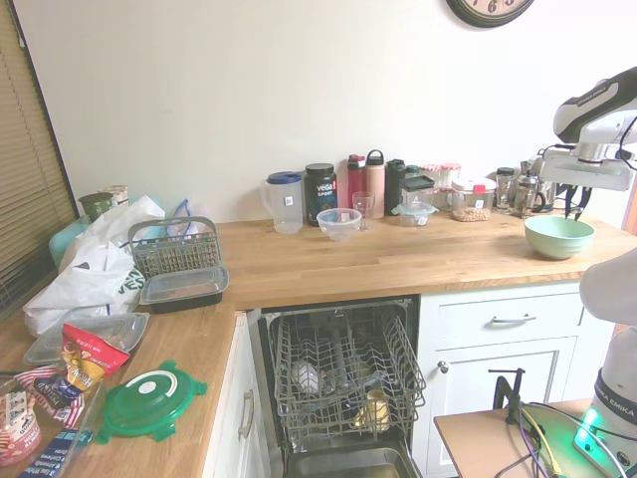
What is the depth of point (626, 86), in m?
0.679
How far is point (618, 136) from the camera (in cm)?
82.7
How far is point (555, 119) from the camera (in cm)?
87.1
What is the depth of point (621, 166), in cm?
93.3
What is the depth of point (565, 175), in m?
0.998
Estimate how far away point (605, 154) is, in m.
0.922
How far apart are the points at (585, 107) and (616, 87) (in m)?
0.079
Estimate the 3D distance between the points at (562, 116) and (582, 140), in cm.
6.9
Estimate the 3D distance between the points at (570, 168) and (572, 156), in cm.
3.1
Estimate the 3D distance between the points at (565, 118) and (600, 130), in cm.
7.2
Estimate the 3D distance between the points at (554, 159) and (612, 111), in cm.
27.4
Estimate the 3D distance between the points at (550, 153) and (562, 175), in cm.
6.4
